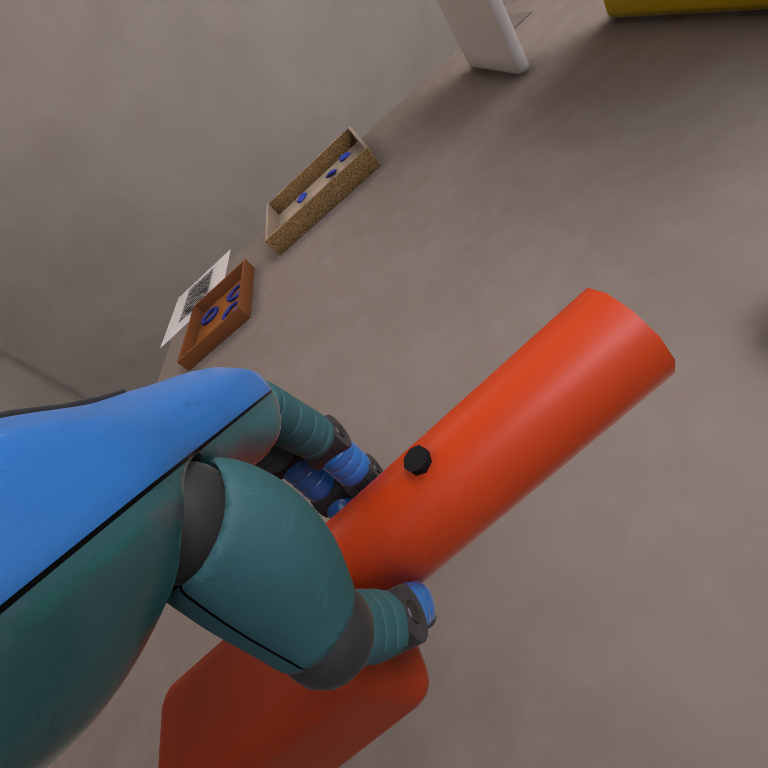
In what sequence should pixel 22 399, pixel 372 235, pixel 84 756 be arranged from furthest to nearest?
pixel 22 399 → pixel 372 235 → pixel 84 756

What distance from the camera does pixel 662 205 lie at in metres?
0.424

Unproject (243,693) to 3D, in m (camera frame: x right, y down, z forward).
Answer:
(-0.044, 0.097, 0.141)

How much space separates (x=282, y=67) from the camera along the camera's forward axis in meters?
1.951

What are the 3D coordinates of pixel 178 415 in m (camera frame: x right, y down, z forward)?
(-0.040, 0.006, 0.087)

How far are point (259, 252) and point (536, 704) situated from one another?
1.205m

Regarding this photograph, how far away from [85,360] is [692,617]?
304.2 centimetres

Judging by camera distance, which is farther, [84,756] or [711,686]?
[84,756]

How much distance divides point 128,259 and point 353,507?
260.7cm

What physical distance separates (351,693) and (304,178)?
1.345 m

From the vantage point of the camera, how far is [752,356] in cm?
29.8

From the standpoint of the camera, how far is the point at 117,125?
196.4 centimetres

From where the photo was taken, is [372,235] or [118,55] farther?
[118,55]

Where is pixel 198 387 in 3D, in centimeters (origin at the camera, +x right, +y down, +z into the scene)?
(-4.2, 0.1, 10.1)

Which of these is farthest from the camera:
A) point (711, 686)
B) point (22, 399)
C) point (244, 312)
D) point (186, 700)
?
point (22, 399)

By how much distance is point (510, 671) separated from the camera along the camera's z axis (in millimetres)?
280

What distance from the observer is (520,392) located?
0.465ft

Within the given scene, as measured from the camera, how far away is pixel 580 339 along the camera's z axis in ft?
0.453

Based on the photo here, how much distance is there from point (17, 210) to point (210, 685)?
2.700 m

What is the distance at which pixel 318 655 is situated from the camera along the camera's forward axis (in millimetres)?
92

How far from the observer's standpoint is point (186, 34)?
5.992ft

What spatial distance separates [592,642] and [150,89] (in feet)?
8.007

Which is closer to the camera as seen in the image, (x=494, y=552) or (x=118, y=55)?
(x=494, y=552)
